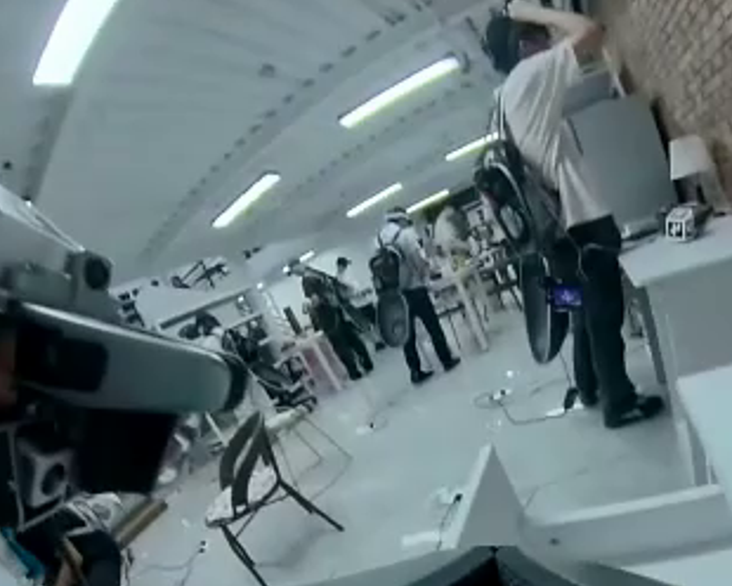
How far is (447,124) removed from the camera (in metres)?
4.018

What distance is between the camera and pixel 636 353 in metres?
1.677

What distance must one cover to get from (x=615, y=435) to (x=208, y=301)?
487.2 cm

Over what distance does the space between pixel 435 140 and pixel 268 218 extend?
2.418 metres

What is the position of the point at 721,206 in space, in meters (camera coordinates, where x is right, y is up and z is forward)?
(1.572, 0.525, 1.141)

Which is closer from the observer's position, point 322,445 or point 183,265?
point 322,445

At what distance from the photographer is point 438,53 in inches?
125.18

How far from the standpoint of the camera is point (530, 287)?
48.98 inches

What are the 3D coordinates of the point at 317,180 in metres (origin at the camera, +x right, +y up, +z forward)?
(-0.638, 1.414, 4.789)

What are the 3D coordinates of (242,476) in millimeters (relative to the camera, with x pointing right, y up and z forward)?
(-573, -741, 1455)

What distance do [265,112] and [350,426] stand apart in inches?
118.28

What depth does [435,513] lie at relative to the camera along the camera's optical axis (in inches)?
52.30

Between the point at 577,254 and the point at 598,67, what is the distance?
234.6 cm

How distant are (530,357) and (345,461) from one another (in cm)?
158.4

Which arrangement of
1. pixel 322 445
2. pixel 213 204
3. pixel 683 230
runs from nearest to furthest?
pixel 683 230
pixel 322 445
pixel 213 204

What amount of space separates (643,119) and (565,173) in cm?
136.9

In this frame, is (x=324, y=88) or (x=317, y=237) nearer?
(x=324, y=88)

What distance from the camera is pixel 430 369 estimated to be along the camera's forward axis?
335.3 cm

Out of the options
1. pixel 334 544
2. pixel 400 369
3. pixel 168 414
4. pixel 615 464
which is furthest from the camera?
pixel 400 369

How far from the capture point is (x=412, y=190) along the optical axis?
14.280 ft

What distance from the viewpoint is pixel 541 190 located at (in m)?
1.089

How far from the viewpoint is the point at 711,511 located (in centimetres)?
19.5

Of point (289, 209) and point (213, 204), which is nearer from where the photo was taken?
point (213, 204)
